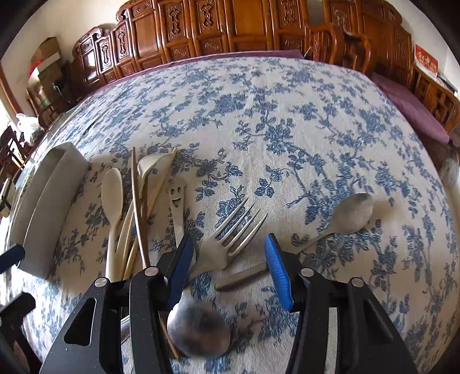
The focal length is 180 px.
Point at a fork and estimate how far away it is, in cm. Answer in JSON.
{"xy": [216, 256], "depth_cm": 12.7}
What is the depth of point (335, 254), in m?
0.11
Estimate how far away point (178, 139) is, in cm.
20.6
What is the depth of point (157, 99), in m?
0.29
